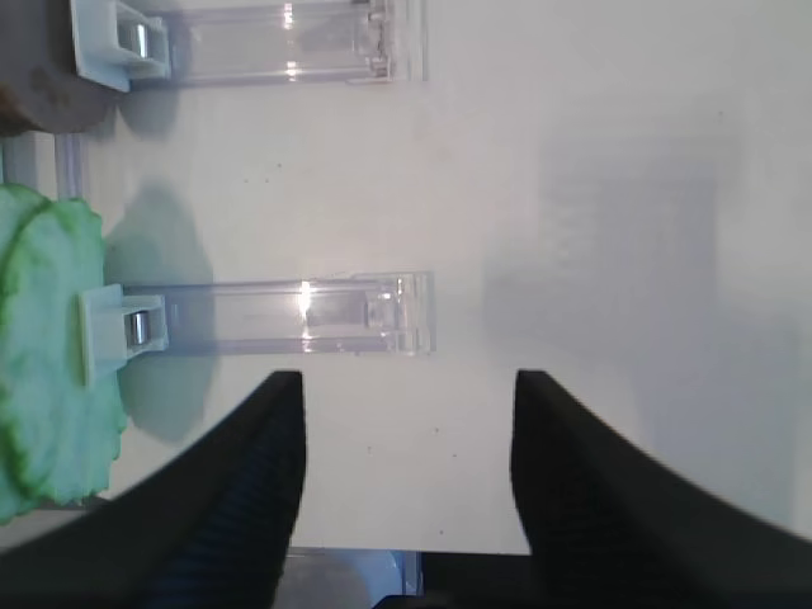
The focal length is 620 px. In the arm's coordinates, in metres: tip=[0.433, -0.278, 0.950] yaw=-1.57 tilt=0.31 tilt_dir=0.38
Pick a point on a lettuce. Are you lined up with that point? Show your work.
Lettuce: pixel (45, 344)
Going straight down, the gripper lands at: (448, 307)
Error right in the picture ≈ -0.146 m
Error up in the picture ≈ -0.008 m
Picture right, in the arm's axes = (cos(yaw), sin(yaw)) = (cos(-1.57), sin(-1.57)) = (0.001, -1.000)
Picture up, in the arm's axes = (-sin(yaw), cos(yaw)) = (1.000, 0.001)
Move = error right * picture right + error up * picture up = -0.146 * (0.001, -1.000) + (-0.008) * (1.000, 0.001) = (-0.008, 0.146) m
Target = tip + move = (0.433, -0.278) + (-0.008, 0.146) = (0.425, -0.132) m
Distance to move = sqrt((-0.008)^2 + 0.146^2) = 0.146 m
Lined up (within 0.02 m)? 0.146 >= 0.02, so no
